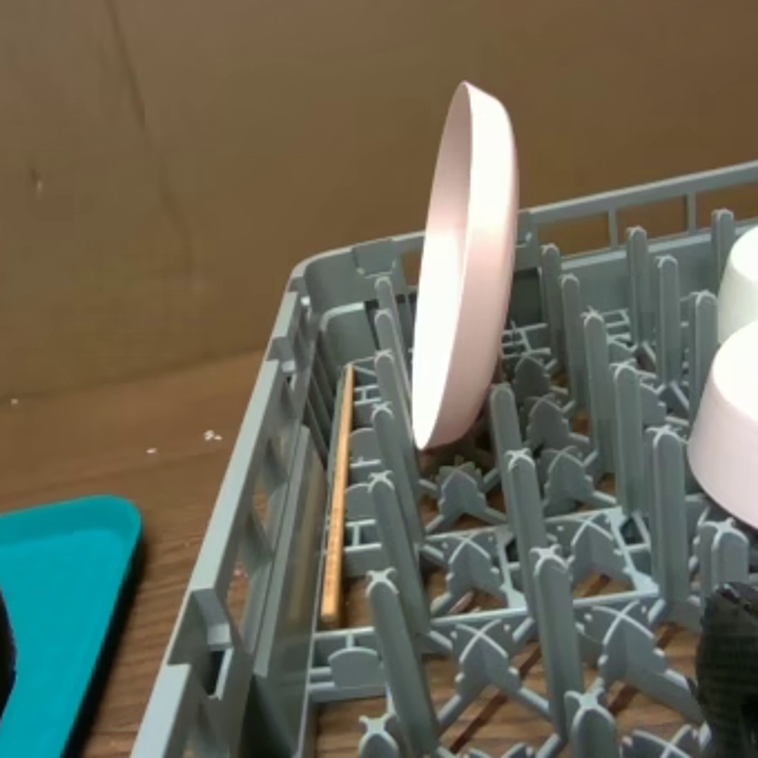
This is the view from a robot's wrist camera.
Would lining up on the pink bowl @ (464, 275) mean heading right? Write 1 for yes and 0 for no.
1
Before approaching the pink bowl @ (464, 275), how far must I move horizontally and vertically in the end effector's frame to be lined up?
right by 43 millimeters, down by 20 millimeters
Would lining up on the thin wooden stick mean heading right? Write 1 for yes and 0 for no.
0
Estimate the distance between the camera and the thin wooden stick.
315 millimeters
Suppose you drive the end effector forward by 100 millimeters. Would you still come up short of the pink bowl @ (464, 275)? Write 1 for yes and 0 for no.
1
